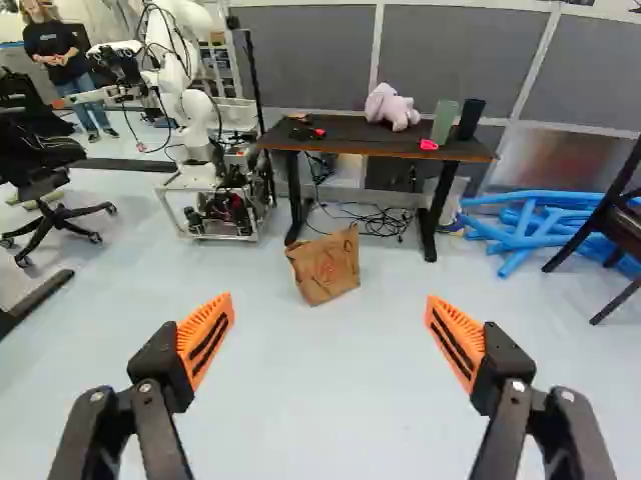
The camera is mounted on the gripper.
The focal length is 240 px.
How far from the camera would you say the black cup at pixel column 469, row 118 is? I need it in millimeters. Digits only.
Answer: 1100
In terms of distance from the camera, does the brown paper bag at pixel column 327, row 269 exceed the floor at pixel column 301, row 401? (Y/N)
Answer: Y
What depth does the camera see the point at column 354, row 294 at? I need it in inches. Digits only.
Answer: 49.8
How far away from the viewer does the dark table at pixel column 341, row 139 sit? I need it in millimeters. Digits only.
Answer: 1171
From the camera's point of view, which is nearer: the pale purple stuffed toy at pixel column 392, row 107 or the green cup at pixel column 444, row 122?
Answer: green cup
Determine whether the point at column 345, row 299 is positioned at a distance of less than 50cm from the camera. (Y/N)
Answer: N
